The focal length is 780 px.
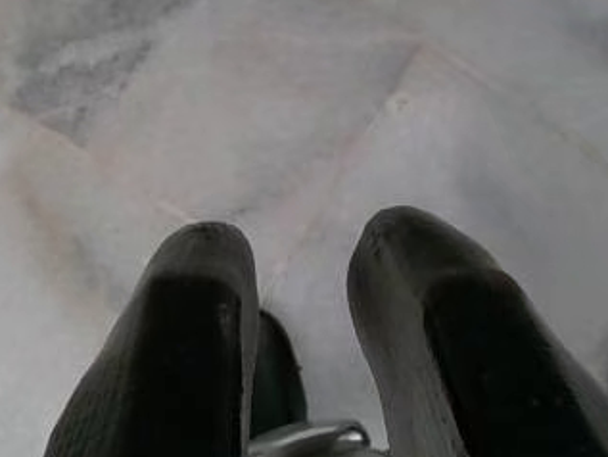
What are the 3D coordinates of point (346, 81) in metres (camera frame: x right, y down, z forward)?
(0.036, -0.128, 0.682)

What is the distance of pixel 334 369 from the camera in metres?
0.667

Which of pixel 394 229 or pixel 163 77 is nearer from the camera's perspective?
pixel 394 229

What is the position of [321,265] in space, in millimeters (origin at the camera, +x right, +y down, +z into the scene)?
(14, 32, 671)

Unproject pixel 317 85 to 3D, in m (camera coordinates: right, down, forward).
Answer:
(0.011, -0.125, 0.680)

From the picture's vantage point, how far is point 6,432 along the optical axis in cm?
65.3

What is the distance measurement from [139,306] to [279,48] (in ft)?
2.033

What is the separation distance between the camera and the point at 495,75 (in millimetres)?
690

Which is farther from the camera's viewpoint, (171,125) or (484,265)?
(171,125)

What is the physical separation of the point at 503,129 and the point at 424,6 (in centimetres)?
12.8

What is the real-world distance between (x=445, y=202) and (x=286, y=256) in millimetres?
145

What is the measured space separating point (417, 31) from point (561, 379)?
651 millimetres

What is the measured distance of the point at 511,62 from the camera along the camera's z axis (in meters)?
0.692

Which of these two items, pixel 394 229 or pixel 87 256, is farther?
pixel 87 256

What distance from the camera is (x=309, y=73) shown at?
26.77 inches

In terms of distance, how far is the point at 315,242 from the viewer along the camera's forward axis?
67.2cm

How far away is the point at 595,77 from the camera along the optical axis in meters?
0.696

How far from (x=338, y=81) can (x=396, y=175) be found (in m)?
0.096

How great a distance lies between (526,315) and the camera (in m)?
0.075

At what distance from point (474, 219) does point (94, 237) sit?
0.328 m

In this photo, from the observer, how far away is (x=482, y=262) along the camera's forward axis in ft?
0.274
